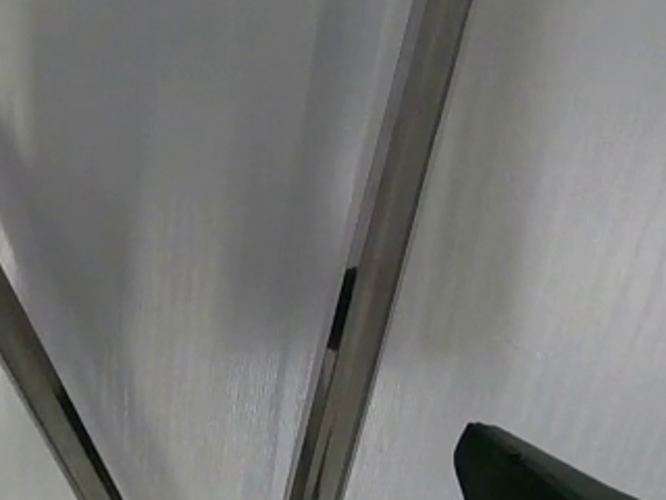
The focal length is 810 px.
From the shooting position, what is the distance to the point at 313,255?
15.9 centimetres

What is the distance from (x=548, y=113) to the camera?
156 mm

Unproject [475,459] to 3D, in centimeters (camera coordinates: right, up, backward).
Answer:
(2.5, -3.7, -14.4)

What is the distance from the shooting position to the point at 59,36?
141 millimetres

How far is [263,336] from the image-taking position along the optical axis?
0.163 metres

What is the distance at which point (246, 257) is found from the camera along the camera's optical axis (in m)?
0.158

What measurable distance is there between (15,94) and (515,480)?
10.7 centimetres

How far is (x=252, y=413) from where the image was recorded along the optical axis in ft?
0.553

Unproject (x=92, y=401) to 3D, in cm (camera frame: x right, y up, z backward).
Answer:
(-5.0, -3.1, -16.3)

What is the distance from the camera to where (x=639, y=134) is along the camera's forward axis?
0.159 metres

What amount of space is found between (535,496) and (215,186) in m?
0.078

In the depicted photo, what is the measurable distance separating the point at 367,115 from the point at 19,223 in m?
0.068

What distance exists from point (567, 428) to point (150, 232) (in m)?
0.098

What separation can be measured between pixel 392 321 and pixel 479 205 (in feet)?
0.092

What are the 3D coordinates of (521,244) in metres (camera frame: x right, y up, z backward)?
(0.036, 0.001, -0.163)

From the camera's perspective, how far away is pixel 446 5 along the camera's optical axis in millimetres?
148

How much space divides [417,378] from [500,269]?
0.028m

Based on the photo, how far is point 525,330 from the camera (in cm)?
16.9

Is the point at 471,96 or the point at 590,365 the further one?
the point at 590,365
